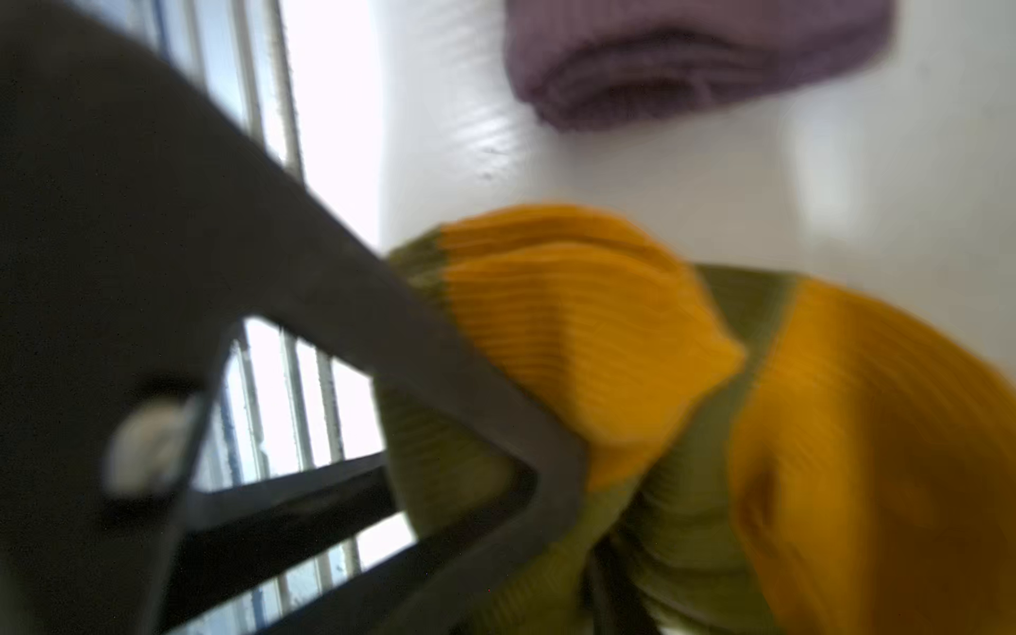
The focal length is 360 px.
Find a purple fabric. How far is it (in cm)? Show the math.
Position in the image: (608, 62)
Opposite edges: (506, 64), (860, 64)
Size in pixels = 860 - 506 = 354 px
Physical size ~ 7.0 cm
Distance from the camera = focal length * physical size / size in pixels = 360 * 7.0 / 354 = 7.1 cm
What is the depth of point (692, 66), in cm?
7.3
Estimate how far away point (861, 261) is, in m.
0.08
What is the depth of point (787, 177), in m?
0.08
